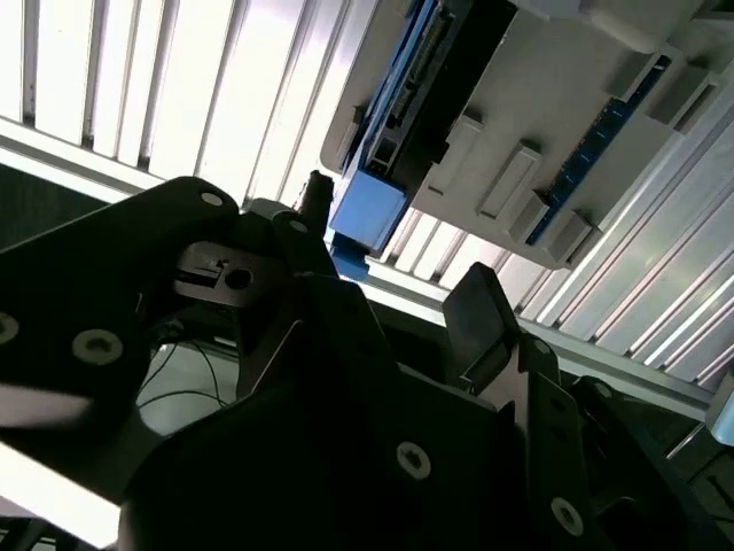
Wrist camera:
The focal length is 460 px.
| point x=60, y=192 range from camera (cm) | 127.9 |
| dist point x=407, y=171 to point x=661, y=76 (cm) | 19.3 |
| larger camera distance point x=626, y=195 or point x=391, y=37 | point x=626, y=195 |
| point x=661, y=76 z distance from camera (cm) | 25.6 |
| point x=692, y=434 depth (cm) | 143.8 |
